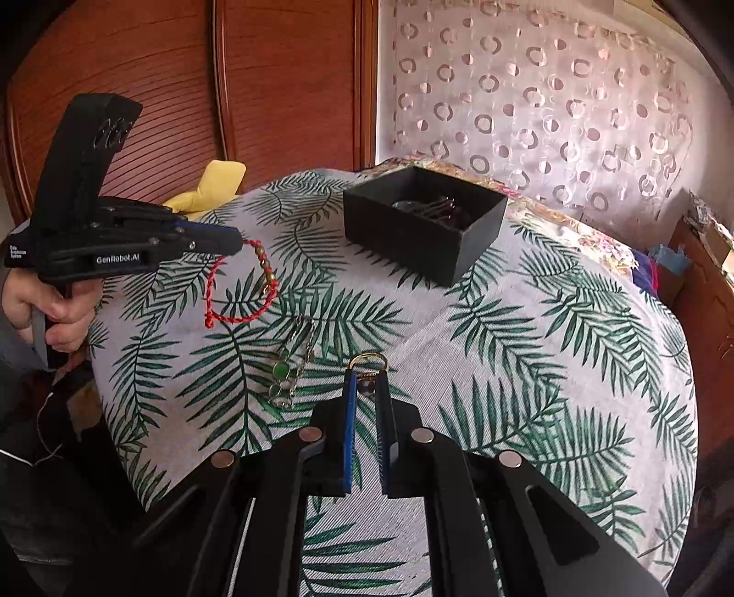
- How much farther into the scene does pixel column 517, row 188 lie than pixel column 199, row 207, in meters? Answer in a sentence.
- Depth difference is 1.150 meters.
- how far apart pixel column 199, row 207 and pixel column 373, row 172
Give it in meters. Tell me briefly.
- About 0.854 meters, straight-line.
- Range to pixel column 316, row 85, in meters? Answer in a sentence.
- The camera is 0.885 meters from pixel column 316, row 85.
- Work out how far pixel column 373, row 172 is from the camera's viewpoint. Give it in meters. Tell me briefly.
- Looks like 1.194 meters.
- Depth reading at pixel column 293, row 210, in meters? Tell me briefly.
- 0.359 meters, roughly.
